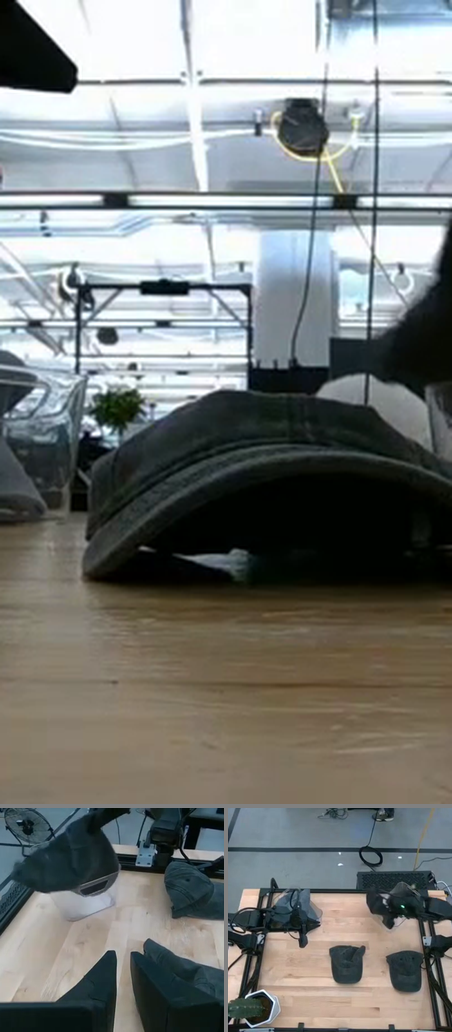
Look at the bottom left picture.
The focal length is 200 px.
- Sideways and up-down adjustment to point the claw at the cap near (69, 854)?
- 2.8 inches to the left and 1.8 inches up, then it's aligned.
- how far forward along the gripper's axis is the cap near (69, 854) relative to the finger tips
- The cap near (69, 854) is 11.7 inches ahead.
